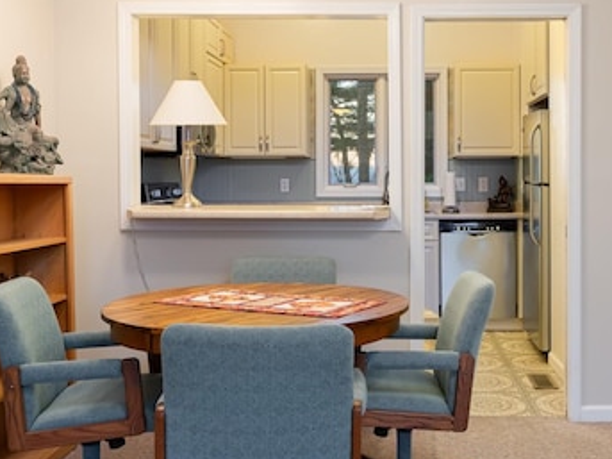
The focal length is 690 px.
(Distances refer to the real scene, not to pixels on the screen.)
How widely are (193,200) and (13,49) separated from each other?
104cm

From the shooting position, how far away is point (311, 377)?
1.71 metres

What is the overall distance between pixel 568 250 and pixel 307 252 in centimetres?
128

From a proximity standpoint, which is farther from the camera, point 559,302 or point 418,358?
point 559,302

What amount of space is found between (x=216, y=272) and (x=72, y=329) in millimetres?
683

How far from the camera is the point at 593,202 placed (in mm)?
3196

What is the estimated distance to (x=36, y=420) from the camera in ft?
7.57

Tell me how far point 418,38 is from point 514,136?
242 cm

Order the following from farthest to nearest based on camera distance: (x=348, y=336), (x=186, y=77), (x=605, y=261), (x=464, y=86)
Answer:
(x=464, y=86) > (x=186, y=77) > (x=605, y=261) > (x=348, y=336)

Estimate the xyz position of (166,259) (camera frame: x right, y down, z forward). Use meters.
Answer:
(-0.67, 0.14, 3.56)

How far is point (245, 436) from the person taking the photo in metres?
1.75

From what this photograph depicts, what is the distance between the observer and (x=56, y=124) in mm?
3593

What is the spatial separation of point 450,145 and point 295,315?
3.65 m

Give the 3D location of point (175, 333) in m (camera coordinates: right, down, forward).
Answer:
(-0.30, 0.24, 1.73)

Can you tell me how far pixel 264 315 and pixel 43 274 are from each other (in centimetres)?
132

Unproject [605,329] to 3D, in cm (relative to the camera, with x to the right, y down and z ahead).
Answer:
(146, 49, 324)

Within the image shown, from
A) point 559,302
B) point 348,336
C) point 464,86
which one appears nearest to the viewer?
point 348,336

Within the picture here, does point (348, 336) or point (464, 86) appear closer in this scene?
point (348, 336)

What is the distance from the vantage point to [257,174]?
19.6 ft

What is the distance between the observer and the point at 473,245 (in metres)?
5.16

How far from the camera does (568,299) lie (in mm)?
3273

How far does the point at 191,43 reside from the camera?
15.5 feet

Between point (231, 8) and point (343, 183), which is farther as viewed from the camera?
point (343, 183)
